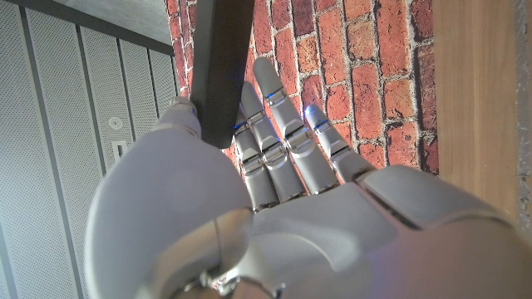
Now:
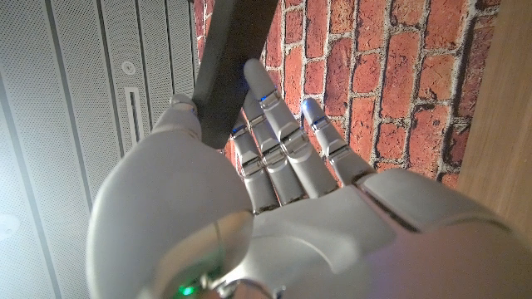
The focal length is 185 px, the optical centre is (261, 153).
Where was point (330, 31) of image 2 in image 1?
[300, 71]
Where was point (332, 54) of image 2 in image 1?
[304, 89]
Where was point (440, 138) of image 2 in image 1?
[415, 151]
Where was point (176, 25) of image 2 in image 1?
[160, 77]
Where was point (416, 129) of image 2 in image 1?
[391, 145]
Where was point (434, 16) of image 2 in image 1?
[384, 49]
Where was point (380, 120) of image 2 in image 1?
[358, 141]
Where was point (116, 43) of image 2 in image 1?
[103, 102]
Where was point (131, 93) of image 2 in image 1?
[119, 146]
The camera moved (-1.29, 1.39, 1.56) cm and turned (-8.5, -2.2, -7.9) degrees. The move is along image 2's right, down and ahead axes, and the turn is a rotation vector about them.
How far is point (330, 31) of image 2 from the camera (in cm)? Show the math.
In image 1: (300, 71)
Lens distortion: small, but non-square pixels can throw off triangulation
Depth by eye ≈ 50.7 cm
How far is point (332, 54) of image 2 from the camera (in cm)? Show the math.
In image 1: (304, 89)
Lens distortion: small, but non-square pixels can throw off triangulation
Depth by eye ≈ 51.4 cm
